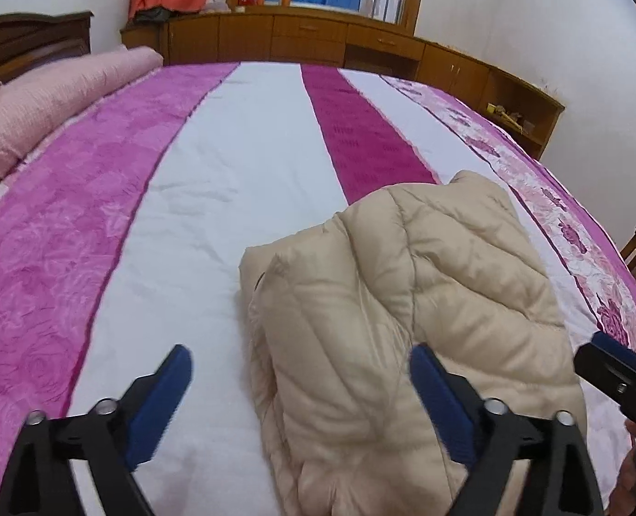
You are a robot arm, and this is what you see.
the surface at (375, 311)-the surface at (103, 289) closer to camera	The surface at (375, 311).
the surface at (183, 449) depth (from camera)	15 cm.
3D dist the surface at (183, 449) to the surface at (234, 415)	5 cm.
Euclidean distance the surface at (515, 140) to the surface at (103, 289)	237 cm.
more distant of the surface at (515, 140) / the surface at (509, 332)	The surface at (515, 140).
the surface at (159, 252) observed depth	27 cm.
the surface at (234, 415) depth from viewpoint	18 cm.
